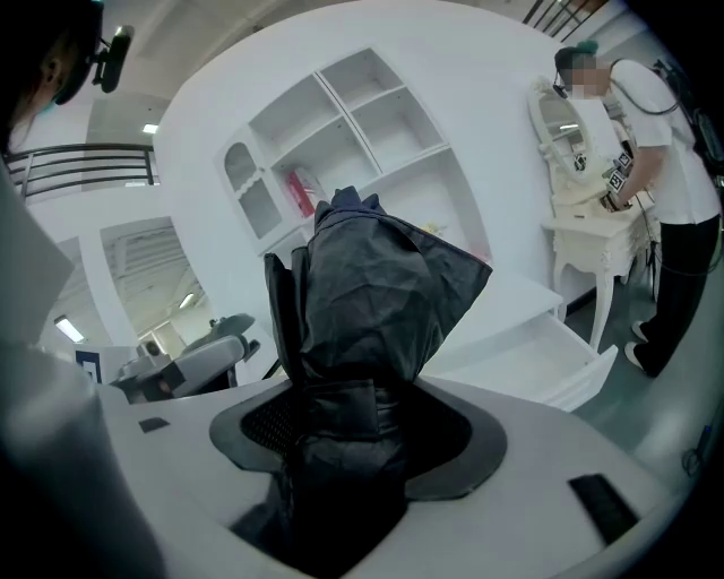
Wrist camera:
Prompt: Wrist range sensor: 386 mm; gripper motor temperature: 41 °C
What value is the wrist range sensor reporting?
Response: The wrist range sensor is reporting 386 mm.

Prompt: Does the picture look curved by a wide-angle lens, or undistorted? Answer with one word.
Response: Curved

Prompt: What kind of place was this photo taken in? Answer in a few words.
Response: An indoor room with white furniture

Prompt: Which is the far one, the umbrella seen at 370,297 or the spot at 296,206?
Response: spot at 296,206

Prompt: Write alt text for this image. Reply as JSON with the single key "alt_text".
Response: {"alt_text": "Fisheye view of a folded black umbrella in front of white shelves, with a person in a white shirt leaning over a white dressing table on the right."}

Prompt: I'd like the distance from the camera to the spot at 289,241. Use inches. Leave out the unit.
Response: 31.0

